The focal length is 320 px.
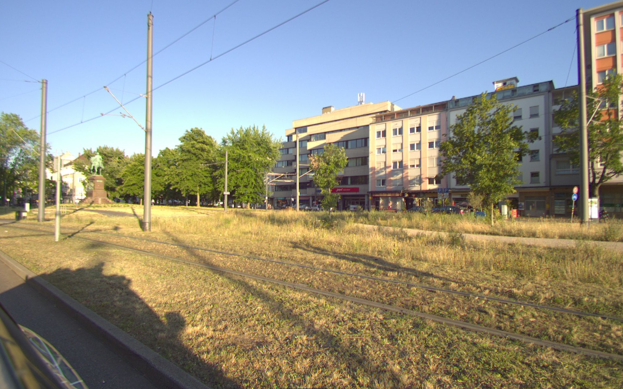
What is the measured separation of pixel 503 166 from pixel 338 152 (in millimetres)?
8476

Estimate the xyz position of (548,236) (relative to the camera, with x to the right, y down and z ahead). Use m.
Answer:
(10.24, 1.78, 13.72)

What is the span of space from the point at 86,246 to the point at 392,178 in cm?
5273

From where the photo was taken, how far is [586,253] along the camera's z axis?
9361 mm

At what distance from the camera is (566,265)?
8002mm

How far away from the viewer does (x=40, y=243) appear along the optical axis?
1183 cm

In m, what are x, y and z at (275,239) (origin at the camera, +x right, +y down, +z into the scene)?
(-1.31, 1.90, 13.63)

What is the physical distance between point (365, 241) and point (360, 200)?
209 ft

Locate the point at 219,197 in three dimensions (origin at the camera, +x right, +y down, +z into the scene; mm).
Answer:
(-18894, 779, 70053)

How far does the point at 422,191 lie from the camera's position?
54.1 metres

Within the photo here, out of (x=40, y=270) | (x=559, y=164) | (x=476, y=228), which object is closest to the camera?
(x=40, y=270)

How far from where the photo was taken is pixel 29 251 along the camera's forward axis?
31.4 ft

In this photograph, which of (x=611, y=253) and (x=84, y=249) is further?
(x=84, y=249)

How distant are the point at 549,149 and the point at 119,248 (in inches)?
2001

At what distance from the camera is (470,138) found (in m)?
39.5

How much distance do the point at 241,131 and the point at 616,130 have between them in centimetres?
5290

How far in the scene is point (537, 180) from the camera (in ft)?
145

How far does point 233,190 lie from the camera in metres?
60.0

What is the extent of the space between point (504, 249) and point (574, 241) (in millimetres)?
3959

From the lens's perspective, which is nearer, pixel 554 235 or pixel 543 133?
pixel 554 235

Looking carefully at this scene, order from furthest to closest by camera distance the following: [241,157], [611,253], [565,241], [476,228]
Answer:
[241,157]
[476,228]
[565,241]
[611,253]

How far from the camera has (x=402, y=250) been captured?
10.3m

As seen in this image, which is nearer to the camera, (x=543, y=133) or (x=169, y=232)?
(x=169, y=232)
